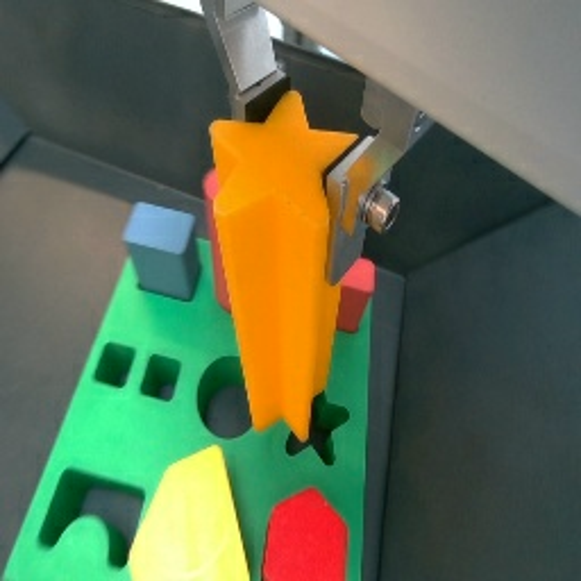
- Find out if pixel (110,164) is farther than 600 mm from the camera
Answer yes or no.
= no
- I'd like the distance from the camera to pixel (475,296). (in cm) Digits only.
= 33.3
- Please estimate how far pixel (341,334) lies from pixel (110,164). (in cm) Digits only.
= 33.5
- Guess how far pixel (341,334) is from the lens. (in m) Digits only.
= 0.316
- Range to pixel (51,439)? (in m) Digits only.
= 0.306
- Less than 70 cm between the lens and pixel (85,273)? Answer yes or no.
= yes
